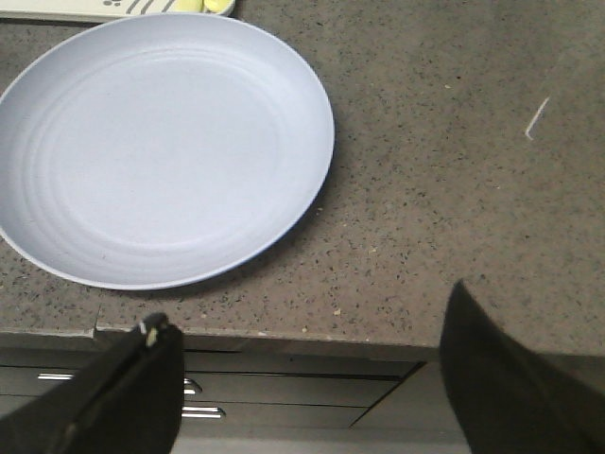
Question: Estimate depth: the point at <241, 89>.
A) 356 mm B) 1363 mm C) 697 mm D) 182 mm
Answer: A) 356 mm

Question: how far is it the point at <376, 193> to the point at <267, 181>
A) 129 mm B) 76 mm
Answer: B) 76 mm

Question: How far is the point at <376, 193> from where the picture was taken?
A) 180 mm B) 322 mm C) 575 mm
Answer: B) 322 mm

